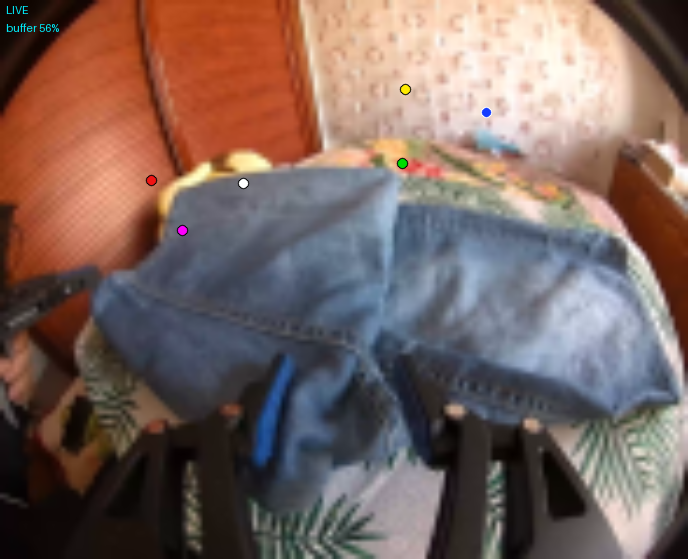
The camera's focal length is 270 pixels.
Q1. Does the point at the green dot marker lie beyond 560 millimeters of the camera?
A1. Yes

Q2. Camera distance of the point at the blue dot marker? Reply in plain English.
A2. 1324 millimeters.

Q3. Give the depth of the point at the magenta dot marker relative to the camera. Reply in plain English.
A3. Somewhere near 245 millimeters.

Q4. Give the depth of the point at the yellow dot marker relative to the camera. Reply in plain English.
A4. Its depth is about 1467 millimeters.

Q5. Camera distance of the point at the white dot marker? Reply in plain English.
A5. Approximately 256 millimeters.

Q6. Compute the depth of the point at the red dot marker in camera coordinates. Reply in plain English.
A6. That's 617 millimeters.

